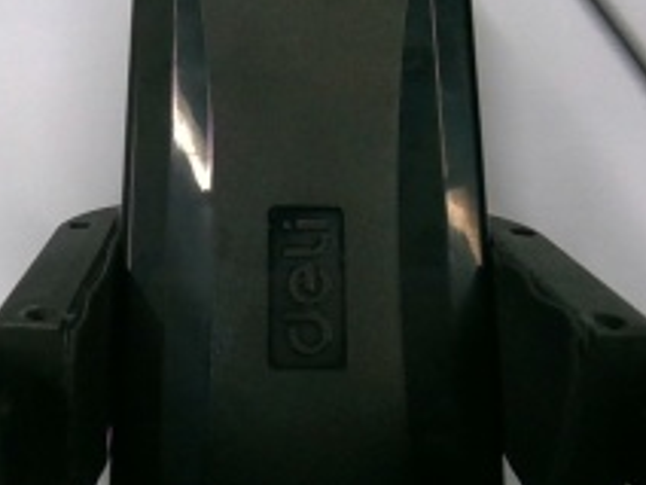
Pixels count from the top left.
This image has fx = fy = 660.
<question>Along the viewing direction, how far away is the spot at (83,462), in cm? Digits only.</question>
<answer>6.8</answer>
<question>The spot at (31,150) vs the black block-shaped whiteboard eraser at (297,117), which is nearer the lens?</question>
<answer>black block-shaped whiteboard eraser at (297,117)</answer>
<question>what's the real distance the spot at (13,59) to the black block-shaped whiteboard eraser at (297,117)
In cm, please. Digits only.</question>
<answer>6.6</answer>
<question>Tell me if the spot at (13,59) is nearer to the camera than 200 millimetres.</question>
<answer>Yes</answer>
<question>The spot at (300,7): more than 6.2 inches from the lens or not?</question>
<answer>No</answer>
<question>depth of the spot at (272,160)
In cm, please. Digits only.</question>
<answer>8.1</answer>
